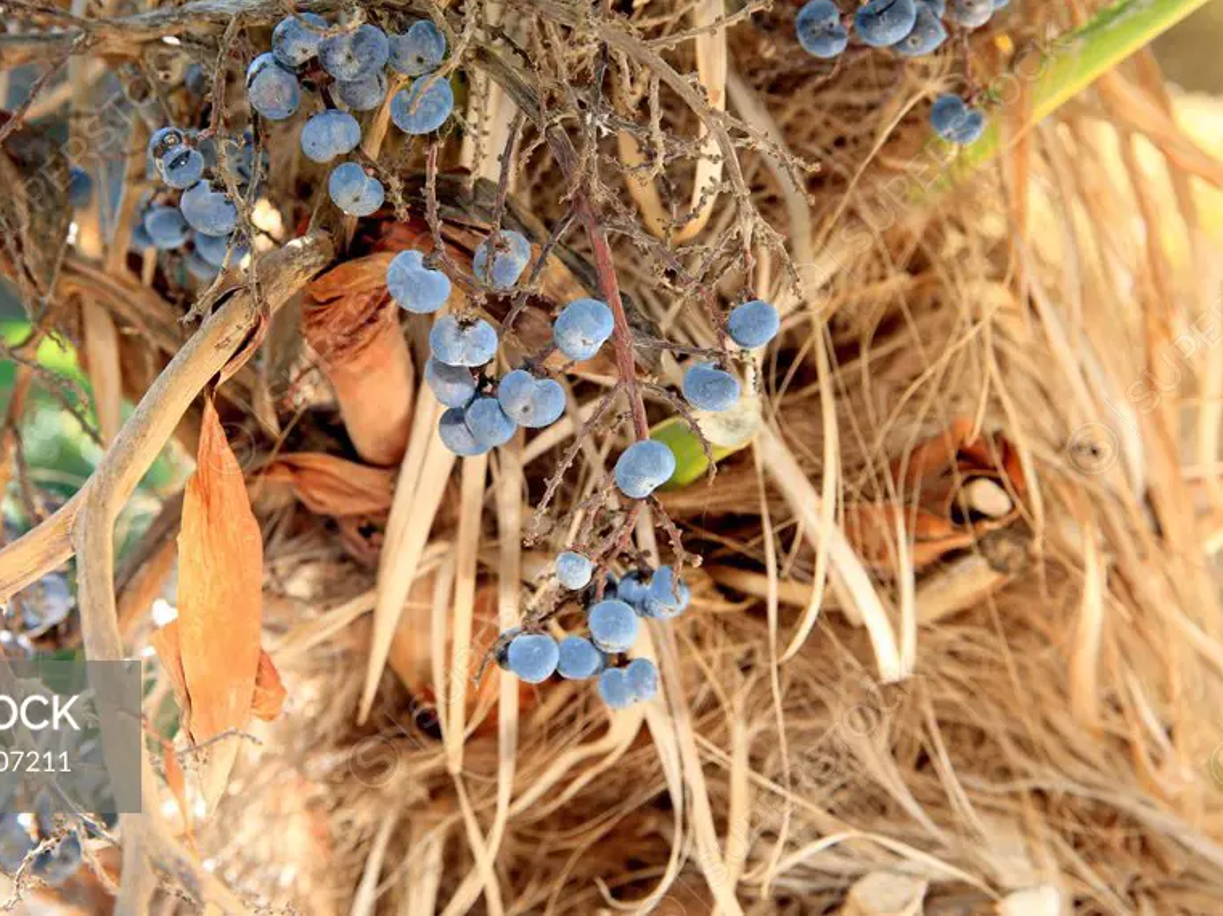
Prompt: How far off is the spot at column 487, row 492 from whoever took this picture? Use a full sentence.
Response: Along the camera's viewing axis, the spot at column 487, row 492 is 552 mm out.

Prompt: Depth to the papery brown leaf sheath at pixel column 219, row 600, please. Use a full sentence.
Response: The camera sees the papery brown leaf sheath at pixel column 219, row 600 at a depth of 453 mm.

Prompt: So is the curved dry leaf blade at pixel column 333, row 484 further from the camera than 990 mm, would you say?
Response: No

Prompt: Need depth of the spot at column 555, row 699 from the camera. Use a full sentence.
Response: In camera coordinates, the spot at column 555, row 699 has a depth of 560 mm.

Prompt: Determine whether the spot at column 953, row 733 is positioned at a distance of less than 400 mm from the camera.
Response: No

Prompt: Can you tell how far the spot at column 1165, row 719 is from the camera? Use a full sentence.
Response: The range from the camera to the spot at column 1165, row 719 is 620 mm.

